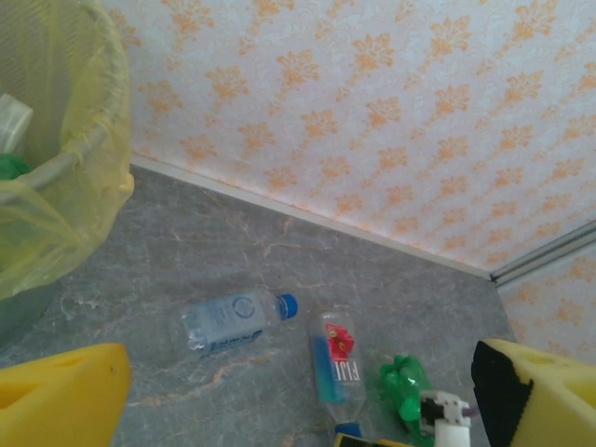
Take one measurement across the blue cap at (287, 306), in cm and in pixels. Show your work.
Physical size ~ 3.0 cm
Edges: (285, 294), (290, 317)
Size in pixels = sqrt((290 - 285)**2 + (317 - 294)**2) = 24 px
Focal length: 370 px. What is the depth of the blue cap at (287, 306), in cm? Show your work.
Depth = focal length * physical size / size in pixels = 370 * 3.0 / 24 = 46.2 cm
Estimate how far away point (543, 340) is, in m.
0.788
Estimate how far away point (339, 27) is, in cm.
43.0
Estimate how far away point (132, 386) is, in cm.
38.2
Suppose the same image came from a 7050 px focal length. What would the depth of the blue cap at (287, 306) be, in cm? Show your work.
Depth = focal length * physical size / size in pixels = 7050 * 3.0 / 24 = 881.2 cm
